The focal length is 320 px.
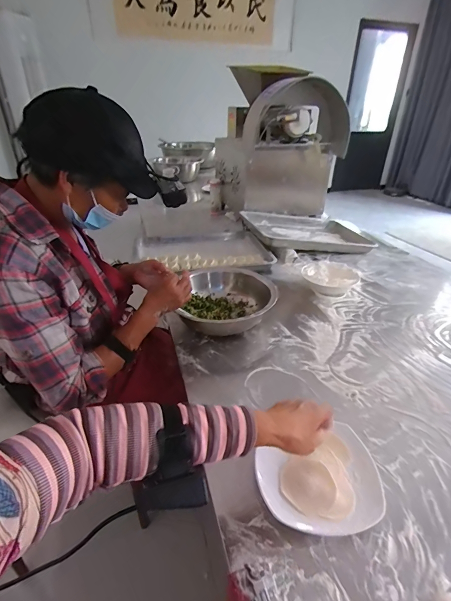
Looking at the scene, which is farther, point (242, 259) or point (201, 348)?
point (242, 259)

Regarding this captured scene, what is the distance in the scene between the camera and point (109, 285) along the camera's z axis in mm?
690

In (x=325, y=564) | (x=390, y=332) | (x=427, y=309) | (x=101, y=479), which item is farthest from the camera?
(x=427, y=309)

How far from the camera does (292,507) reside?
0.451 m

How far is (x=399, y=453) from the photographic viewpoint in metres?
0.537

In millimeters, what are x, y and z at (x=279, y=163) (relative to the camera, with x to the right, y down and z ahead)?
(232, -587, 1383)

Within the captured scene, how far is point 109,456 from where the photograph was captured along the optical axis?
0.325m

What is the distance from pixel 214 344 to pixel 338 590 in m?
0.492

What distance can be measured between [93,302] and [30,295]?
149 mm

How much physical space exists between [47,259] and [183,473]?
1.360 feet

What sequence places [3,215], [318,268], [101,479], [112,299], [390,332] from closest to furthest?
[101,479] → [3,215] → [112,299] → [390,332] → [318,268]

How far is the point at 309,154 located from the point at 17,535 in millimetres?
1477

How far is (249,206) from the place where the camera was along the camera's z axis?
1497 millimetres

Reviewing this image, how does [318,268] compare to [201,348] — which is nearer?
[201,348]

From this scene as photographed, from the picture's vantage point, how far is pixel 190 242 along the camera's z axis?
4.333ft

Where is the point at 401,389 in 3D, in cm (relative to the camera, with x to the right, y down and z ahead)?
(35.9, 18.2, 65.6)

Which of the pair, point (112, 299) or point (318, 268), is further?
point (318, 268)

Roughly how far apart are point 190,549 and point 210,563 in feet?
0.229

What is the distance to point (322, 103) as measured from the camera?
51.60 inches

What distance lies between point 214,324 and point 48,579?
0.909 meters

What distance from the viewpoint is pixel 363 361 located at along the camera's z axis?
0.728m

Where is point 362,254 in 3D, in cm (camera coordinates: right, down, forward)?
(54.6, -18.1, 128.3)

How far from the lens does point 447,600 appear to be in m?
0.372
